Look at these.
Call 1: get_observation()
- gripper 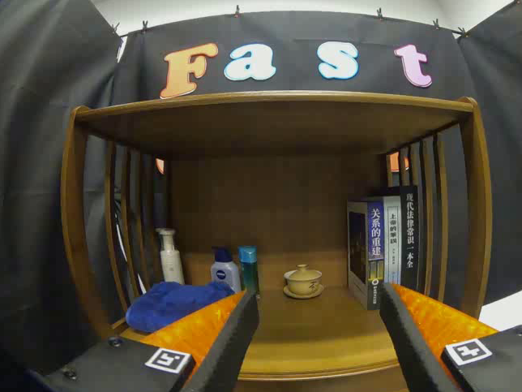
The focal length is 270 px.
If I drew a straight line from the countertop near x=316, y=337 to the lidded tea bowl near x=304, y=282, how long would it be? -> They're about 16.4cm apart.
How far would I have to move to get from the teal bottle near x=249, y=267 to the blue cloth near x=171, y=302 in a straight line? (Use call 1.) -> approx 19.2cm
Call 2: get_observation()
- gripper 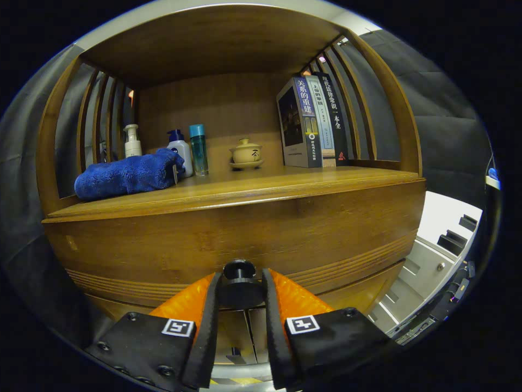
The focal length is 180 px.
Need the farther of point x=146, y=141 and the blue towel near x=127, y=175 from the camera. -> It's point x=146, y=141.
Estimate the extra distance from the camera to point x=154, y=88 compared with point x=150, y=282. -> Close to 25.4cm.
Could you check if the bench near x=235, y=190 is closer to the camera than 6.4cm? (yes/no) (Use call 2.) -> no
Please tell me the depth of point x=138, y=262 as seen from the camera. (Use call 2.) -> Close to 13.2cm.
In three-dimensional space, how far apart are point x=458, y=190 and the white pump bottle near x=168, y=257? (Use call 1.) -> They're about 110.7cm apart.
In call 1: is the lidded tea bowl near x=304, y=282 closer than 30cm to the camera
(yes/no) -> no
